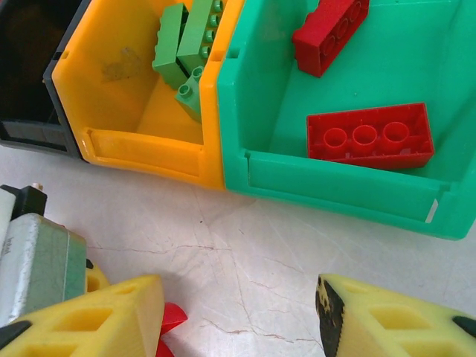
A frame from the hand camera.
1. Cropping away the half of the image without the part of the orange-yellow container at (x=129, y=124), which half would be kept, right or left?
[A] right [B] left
[B]
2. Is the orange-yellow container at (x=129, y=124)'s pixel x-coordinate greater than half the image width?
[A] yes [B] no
[B]
